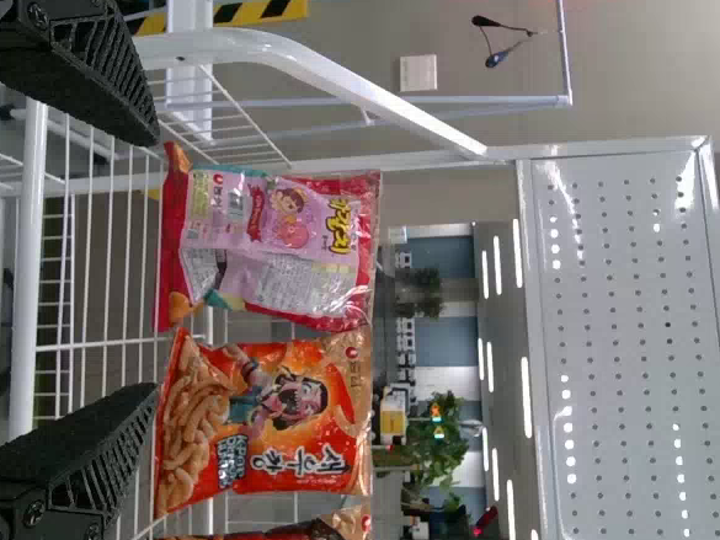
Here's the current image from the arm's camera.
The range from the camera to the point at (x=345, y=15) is 1646 mm.
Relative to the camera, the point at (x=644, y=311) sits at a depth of 474 mm.
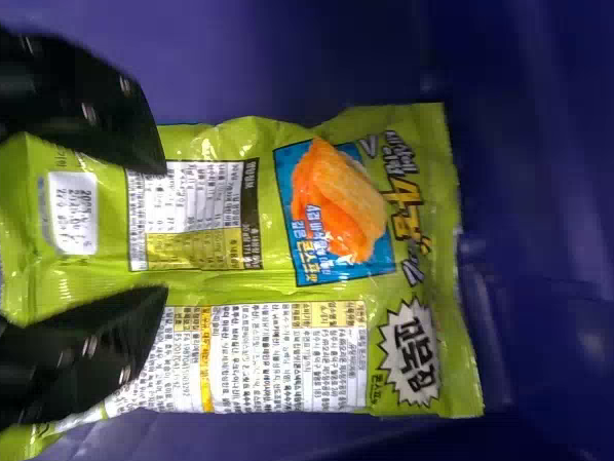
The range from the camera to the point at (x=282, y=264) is 185 mm.
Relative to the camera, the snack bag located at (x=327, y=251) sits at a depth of 187 mm.
